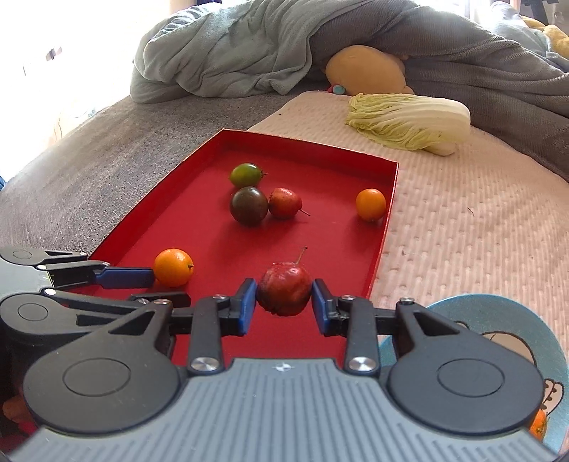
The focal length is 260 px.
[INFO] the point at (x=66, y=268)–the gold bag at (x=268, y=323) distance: Not in this picture
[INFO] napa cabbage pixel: (x=409, y=123)
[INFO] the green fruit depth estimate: 11.5 inches
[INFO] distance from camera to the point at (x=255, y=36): 21.3 inches
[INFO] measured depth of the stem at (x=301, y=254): 9.5 inches
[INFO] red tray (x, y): (x=199, y=227)
